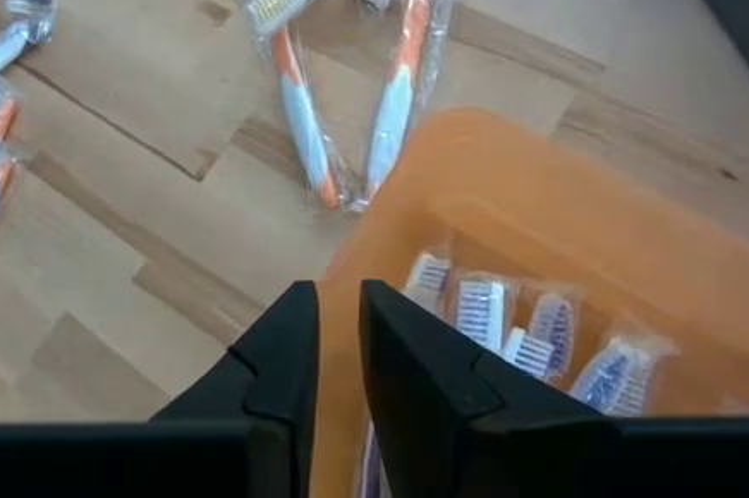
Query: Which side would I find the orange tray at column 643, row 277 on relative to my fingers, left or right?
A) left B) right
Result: B)
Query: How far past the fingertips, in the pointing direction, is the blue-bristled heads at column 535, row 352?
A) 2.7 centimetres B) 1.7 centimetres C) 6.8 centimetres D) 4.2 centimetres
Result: C)
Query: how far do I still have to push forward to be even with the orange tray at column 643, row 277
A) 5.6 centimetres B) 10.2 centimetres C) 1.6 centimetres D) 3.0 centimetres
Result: B)
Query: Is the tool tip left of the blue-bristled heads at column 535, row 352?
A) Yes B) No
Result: A)
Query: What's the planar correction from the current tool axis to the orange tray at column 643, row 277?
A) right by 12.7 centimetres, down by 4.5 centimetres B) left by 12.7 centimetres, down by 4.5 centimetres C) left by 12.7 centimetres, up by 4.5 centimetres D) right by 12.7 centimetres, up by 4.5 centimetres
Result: A)
